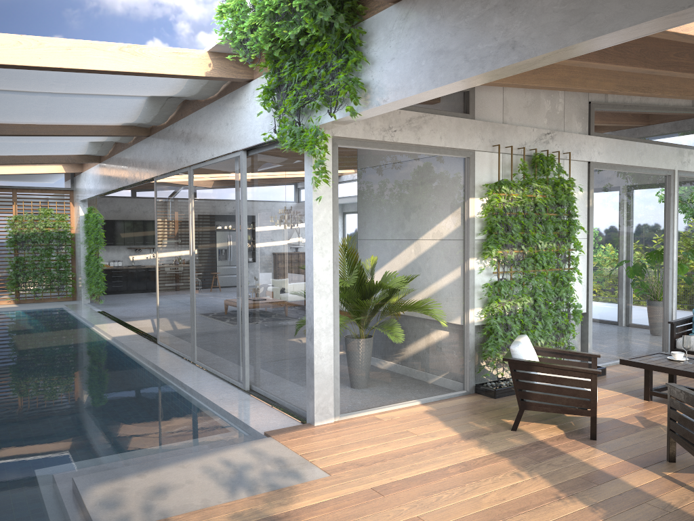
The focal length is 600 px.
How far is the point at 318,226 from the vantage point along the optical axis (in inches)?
215

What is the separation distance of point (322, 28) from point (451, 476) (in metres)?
3.46

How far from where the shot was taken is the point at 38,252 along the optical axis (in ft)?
52.8

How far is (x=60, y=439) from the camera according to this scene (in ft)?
17.8

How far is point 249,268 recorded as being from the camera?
22.6ft

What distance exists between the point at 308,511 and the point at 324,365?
1847mm

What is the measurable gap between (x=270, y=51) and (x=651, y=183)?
588cm

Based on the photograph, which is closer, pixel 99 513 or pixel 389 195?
pixel 99 513

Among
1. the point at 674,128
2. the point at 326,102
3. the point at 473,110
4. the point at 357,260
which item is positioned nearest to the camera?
the point at 326,102

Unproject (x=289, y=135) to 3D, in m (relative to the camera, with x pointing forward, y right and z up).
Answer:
(5.51, -0.53, 1.15)

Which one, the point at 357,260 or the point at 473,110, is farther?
the point at 473,110

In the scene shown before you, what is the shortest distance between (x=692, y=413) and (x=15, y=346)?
9968 millimetres

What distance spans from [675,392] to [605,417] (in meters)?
1.35

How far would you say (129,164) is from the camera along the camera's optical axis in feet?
36.6

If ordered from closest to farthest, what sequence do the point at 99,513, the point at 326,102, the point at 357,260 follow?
the point at 99,513, the point at 326,102, the point at 357,260

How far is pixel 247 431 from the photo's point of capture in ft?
18.5

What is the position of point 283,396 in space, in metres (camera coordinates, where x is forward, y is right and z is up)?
(6.23, -0.66, -1.41)

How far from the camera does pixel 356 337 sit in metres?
5.79

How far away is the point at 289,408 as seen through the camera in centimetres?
611

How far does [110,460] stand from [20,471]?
2.14ft

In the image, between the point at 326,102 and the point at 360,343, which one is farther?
the point at 360,343

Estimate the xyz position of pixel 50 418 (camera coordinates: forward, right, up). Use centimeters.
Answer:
(609, -300, -160)

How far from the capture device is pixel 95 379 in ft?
25.4
